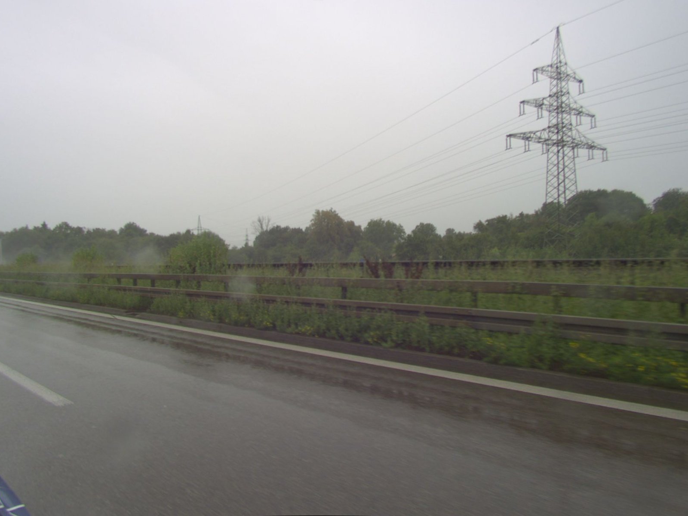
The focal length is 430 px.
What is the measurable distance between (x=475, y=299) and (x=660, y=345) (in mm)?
2387

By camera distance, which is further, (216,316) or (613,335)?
(216,316)

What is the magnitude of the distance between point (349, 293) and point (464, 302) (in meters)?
2.49

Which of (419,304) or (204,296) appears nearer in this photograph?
(419,304)

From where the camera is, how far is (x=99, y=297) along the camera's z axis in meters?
14.8

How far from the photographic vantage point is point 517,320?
632 centimetres

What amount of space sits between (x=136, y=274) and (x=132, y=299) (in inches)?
143

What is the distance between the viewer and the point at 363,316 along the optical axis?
7.93 m

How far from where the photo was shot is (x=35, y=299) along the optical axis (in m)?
18.3

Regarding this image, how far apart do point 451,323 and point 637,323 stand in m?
2.34

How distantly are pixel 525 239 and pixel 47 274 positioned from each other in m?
71.6

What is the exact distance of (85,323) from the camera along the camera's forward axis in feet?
50.8

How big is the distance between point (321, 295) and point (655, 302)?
5407mm

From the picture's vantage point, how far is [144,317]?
12.0 metres

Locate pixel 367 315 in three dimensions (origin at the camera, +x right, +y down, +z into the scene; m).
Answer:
(0.41, 1.00, 7.73)

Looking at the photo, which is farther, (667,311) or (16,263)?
(16,263)

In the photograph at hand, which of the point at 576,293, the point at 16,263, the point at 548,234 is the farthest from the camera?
the point at 548,234

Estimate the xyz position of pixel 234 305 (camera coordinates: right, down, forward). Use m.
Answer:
(-2.61, 1.11, 10.09)

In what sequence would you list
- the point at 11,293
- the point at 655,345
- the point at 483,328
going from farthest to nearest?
the point at 11,293, the point at 483,328, the point at 655,345

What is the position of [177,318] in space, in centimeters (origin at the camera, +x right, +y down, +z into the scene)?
(-440, 156, 1109)

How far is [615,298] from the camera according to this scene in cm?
577

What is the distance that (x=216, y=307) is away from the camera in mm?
10767

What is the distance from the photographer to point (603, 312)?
19.0ft
